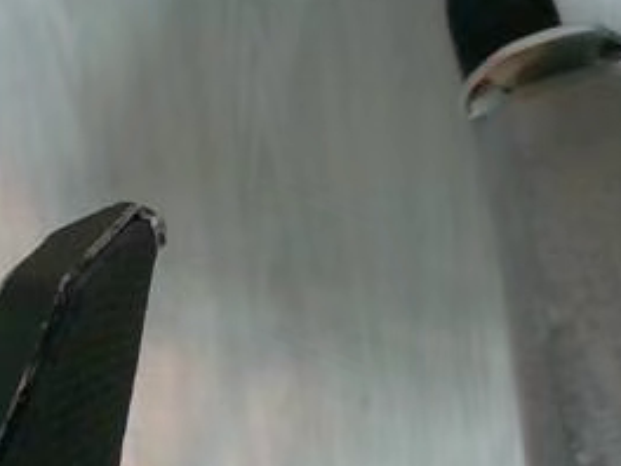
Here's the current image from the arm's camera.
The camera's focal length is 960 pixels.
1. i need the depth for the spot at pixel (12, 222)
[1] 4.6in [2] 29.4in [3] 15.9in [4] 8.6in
2
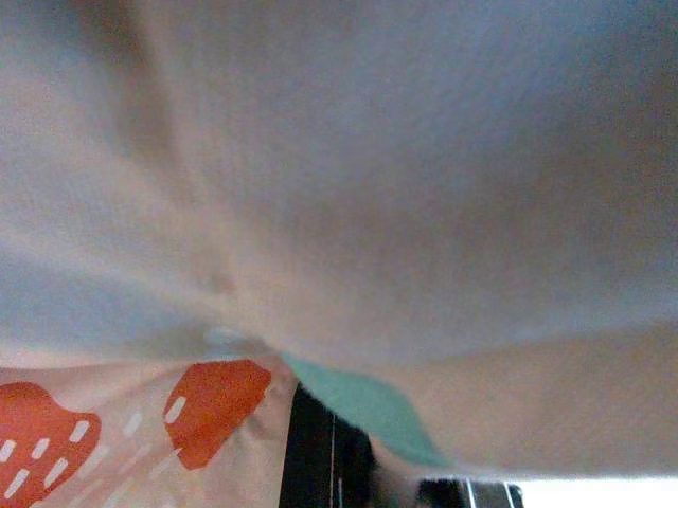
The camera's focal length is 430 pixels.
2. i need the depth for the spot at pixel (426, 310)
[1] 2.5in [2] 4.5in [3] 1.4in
1
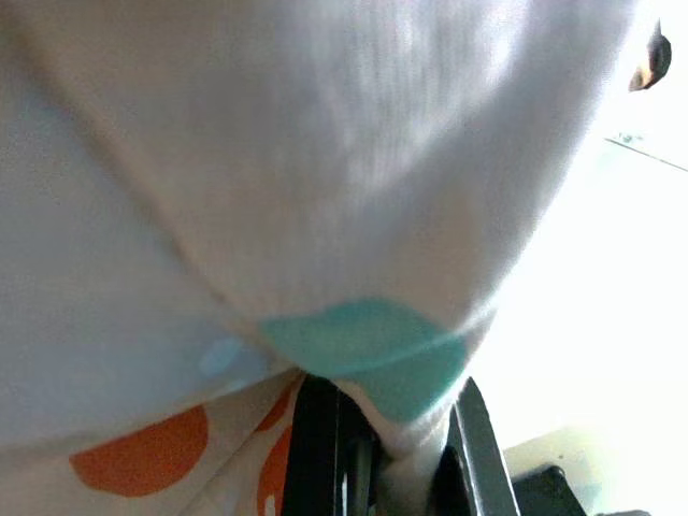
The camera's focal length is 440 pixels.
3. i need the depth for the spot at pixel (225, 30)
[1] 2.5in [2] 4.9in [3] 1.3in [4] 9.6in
1
